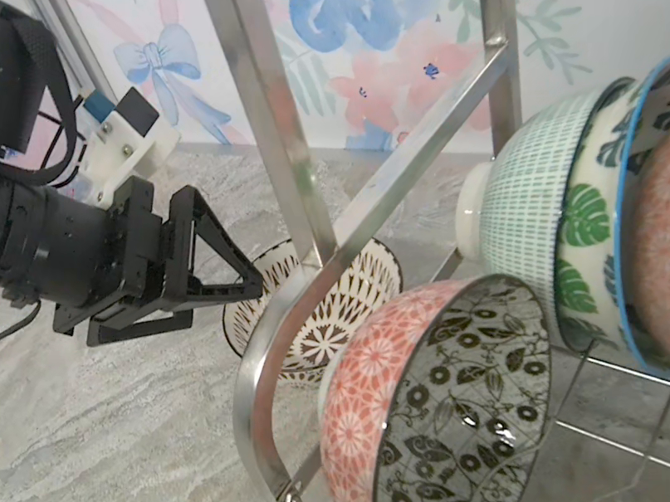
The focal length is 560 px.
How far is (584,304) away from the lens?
0.820ft

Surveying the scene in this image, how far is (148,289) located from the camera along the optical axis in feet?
0.90

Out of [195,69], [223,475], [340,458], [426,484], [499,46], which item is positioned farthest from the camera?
[195,69]

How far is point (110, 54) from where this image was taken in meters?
0.69

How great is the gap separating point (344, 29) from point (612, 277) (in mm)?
365

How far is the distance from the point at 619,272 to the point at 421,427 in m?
0.10

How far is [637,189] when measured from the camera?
0.25 m

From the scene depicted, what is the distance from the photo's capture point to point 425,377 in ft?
0.90

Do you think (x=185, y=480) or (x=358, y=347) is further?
(x=185, y=480)

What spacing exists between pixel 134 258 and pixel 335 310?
6.58 inches

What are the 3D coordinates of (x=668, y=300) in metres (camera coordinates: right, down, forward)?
(0.115, 0.019, 0.237)

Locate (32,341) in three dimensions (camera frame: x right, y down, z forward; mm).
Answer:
(-293, 82, 486)

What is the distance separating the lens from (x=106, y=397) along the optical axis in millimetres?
412

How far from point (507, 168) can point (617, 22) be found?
0.23m

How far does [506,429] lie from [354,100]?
1.213 ft

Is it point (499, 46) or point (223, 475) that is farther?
point (223, 475)

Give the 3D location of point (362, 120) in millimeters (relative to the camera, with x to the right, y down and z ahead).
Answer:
(19, -117, 579)

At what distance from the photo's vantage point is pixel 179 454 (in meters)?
0.36

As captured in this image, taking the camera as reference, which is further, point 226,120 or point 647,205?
point 226,120

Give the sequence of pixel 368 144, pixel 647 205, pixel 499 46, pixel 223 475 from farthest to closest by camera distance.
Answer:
pixel 368 144 → pixel 223 475 → pixel 499 46 → pixel 647 205

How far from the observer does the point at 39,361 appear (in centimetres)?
46.2

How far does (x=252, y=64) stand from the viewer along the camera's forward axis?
17.5cm

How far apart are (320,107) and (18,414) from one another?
1.315 ft
